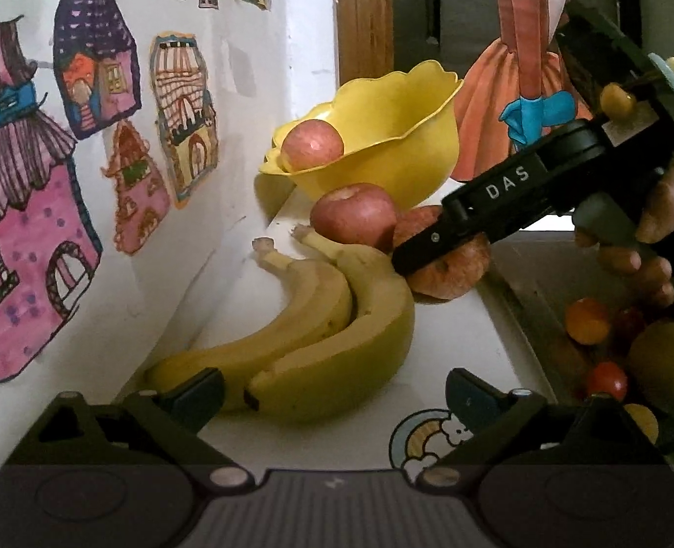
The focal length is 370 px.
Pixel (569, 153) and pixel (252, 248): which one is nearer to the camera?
Pixel (569, 153)

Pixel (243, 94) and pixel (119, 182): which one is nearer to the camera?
Pixel (119, 182)

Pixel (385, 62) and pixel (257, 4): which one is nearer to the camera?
Pixel (257, 4)

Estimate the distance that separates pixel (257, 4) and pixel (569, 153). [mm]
Approximately 322 mm

